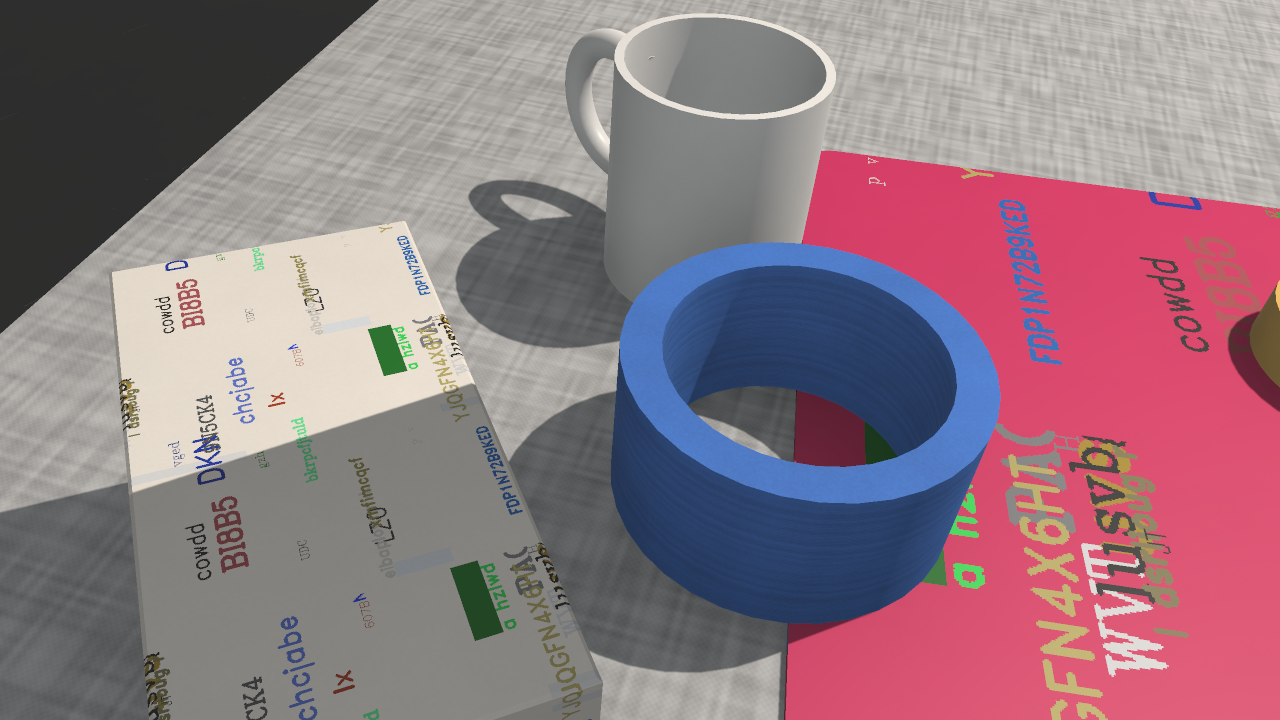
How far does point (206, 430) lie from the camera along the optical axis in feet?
0.686

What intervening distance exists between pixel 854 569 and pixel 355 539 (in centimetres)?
12.3

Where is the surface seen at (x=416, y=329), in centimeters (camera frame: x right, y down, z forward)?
(-5.0, -0.7, 23.5)

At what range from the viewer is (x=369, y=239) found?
0.846ft

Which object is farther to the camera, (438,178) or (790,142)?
(438,178)

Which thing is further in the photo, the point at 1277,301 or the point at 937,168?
the point at 937,168

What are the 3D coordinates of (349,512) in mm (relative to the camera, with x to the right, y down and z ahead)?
(-54, 28, 197)

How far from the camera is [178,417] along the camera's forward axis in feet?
0.692

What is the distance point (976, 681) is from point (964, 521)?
51mm

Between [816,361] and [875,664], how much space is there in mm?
97

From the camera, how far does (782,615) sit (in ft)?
0.874

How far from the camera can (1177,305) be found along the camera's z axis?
1.239ft

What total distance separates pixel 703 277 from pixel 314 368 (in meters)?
0.114

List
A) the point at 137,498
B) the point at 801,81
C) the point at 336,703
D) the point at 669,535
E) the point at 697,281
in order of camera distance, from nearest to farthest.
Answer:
the point at 336,703, the point at 137,498, the point at 669,535, the point at 697,281, the point at 801,81

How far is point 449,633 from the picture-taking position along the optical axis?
179 millimetres

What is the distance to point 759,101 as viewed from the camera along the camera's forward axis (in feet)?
1.205

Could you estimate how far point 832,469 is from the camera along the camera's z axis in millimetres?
243
